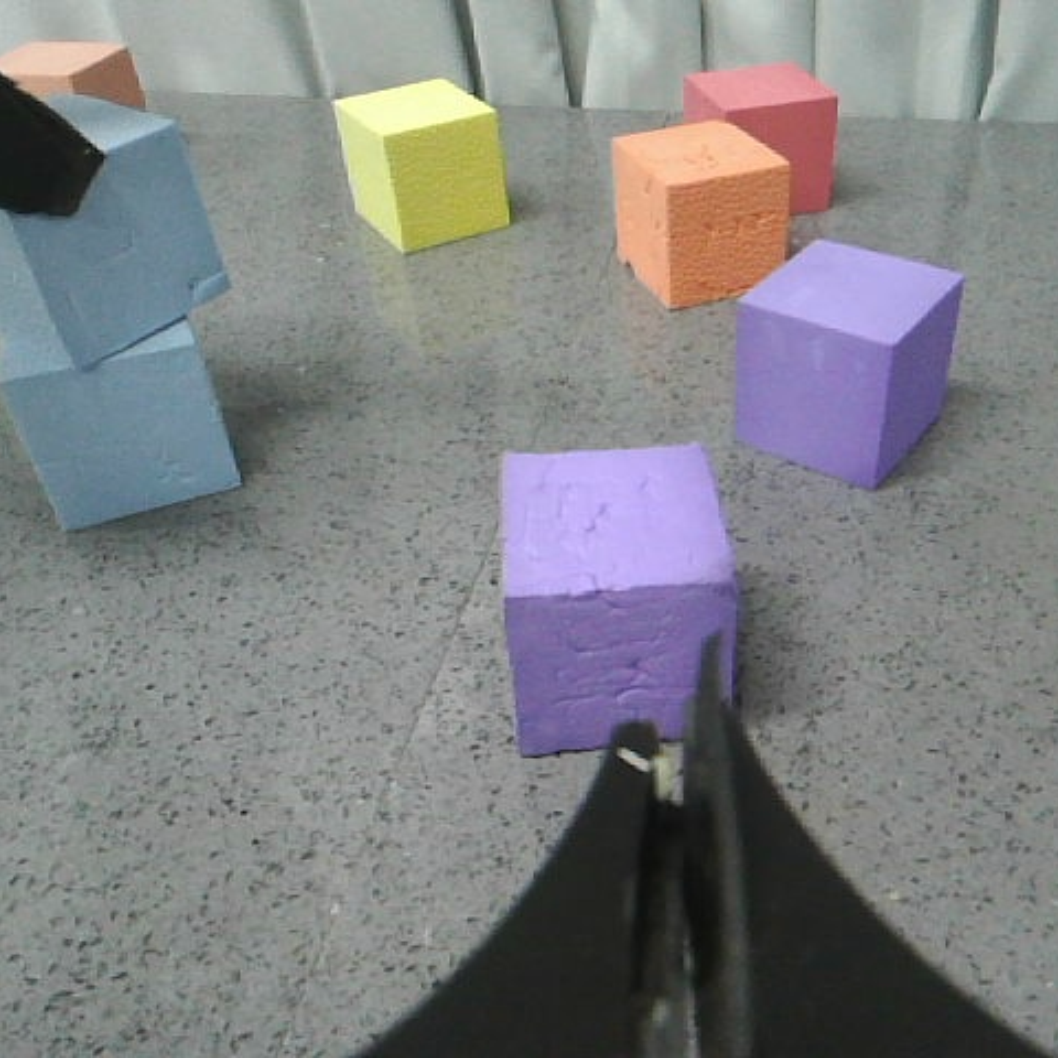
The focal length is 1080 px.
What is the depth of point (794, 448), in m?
0.40
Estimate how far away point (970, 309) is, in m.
0.49
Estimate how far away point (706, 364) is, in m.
0.46
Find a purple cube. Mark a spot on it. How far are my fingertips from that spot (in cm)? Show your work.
Where the fingertips would meet: at (686, 801), depth ≈ 11.7 cm
Purple cube: at (845, 342), depth ≈ 35.9 cm
Forward = object depth - fingertip depth = 35.9 - 11.7 = 24.2 cm
Right of the fingertips ≈ 5.9 cm
Down from the fingertips ≈ -8.5 cm
Total distance = √(forward² + right² + down²) = √(24.2² + 5.9² + (-8.5)²) = 26.3 cm
